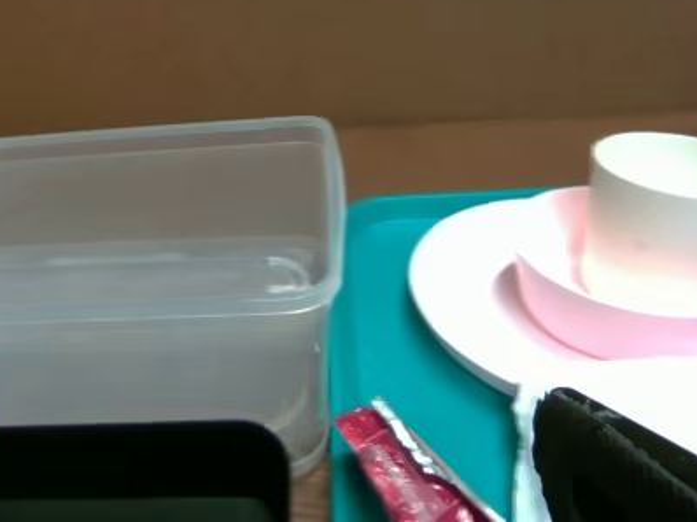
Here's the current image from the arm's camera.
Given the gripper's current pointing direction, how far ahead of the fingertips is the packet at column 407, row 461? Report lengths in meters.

roughly 0.094 meters

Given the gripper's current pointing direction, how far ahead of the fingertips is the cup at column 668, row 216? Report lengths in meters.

roughly 0.171 meters

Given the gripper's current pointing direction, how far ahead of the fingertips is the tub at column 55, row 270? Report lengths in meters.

roughly 0.294 meters

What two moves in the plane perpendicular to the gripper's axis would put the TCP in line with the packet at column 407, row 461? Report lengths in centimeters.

right: 5.9 centimeters, then down: 12.4 centimeters

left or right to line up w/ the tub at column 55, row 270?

left

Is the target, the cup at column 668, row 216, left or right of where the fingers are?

right

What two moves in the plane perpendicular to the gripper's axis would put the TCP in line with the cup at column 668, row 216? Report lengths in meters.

right: 0.193 meters, then down: 0.050 meters

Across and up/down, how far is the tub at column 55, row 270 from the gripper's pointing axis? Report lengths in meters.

left: 0.160 meters, then down: 0.159 meters

